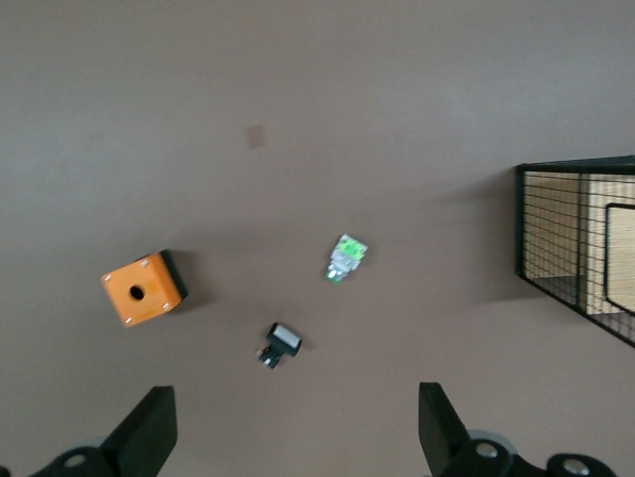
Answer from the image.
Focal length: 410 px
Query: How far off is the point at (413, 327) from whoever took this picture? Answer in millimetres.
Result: around 605 millimetres
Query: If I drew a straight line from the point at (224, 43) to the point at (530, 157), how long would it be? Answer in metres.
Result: around 0.439 metres
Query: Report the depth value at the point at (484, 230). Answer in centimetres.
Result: around 57.4 centimetres
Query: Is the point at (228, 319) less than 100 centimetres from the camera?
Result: yes
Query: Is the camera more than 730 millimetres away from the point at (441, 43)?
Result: no
